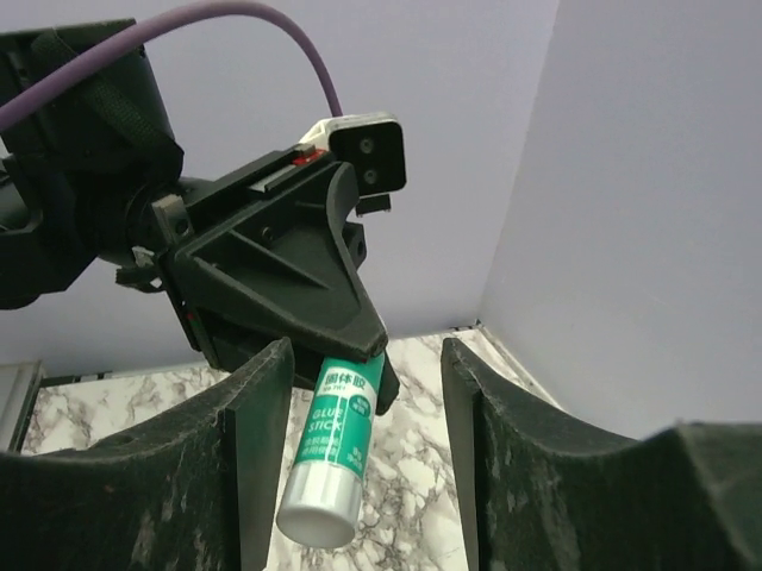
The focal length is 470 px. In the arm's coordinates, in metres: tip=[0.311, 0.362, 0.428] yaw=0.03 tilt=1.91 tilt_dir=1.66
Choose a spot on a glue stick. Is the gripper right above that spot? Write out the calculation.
Glue stick: at (318, 514)
Spot straight below the gripper: (366, 350)
Gap right in the image ≈ -0.009 m
Gap up in the image ≈ -0.053 m
Image right, in the arm's axes = (cos(yaw), sin(yaw)) = (cos(0.03), sin(0.03)) = (1.000, 0.030)
Image up, in the arm's axes = (-sin(yaw), cos(yaw)) = (-0.030, 1.000)
Move = gap right × image right + gap up × image up = -0.009 × (1.000, 0.030) + (-0.053) × (-0.030, 1.000) = (-0.007, -0.053) m
Target = tip + move = (0.311, 0.362) + (-0.007, -0.053) = (0.304, 0.309) m
Length of the move = √((-0.007)² + (-0.053)²) = 0.053 m
Lined up (within 0.02 m)? 0.053 ≥ 0.02, so no
